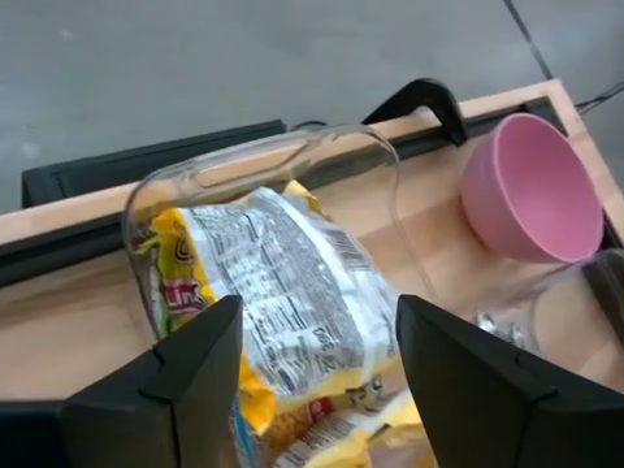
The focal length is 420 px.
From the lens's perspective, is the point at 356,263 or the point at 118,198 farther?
the point at 118,198

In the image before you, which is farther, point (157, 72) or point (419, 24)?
point (419, 24)

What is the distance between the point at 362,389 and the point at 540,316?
1.045ft

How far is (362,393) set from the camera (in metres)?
0.213

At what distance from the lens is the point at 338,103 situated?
62.30 inches

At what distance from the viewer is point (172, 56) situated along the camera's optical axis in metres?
1.290

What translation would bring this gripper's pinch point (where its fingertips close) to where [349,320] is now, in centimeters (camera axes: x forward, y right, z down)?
(9.0, 1.4, 2.1)

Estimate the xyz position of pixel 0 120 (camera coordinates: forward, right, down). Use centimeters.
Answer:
(99.8, -78.0, -28.5)

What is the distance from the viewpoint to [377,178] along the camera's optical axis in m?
0.399

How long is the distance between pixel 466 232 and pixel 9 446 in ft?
1.444

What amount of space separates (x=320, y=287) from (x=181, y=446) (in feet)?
0.464

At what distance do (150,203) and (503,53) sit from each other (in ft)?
8.224

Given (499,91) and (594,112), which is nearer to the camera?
(499,91)

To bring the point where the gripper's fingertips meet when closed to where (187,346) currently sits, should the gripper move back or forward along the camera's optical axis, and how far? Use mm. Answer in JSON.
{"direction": "back", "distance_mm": 36}

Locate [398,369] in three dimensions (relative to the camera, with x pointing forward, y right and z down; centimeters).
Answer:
(22.2, 4.5, 7.1)

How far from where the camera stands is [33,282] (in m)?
0.235

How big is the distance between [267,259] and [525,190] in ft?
1.208

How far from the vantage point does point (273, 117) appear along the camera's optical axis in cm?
141.5

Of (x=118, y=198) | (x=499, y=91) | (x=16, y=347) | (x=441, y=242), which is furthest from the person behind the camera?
(x=499, y=91)

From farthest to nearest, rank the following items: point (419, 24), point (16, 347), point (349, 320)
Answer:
point (419, 24), point (16, 347), point (349, 320)

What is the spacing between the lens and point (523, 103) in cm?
52.3

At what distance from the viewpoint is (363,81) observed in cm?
168.5

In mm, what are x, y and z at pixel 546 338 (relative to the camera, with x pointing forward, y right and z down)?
(445, 240, 108)

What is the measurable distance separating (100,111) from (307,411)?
46.29 inches

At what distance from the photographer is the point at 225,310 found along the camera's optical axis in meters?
0.094

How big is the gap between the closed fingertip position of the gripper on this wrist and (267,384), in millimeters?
84

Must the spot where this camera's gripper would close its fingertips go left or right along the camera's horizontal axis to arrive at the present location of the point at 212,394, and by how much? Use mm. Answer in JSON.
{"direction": "left", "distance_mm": 21}
